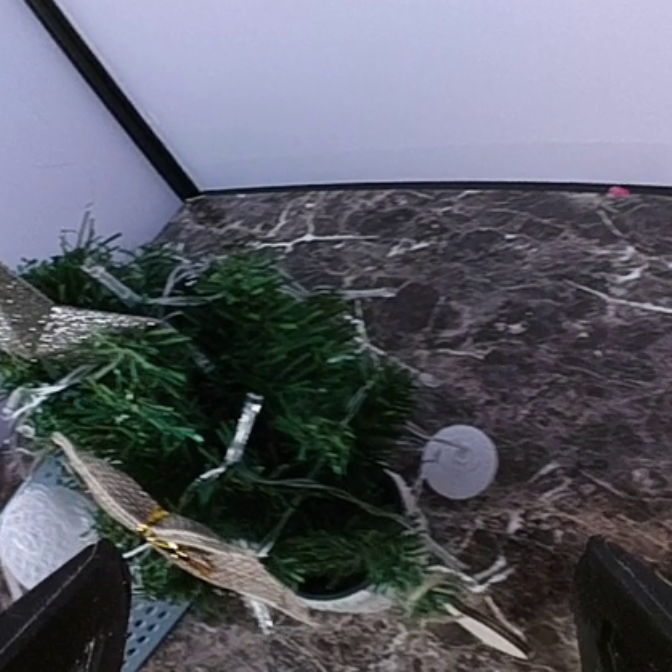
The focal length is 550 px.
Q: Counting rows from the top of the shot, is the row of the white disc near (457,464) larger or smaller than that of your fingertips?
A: smaller
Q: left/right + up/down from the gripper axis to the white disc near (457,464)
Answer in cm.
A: 7.4 cm to the right and 17.0 cm down
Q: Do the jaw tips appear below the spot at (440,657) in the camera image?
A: no
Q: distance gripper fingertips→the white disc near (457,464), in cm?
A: roughly 28.7 cm
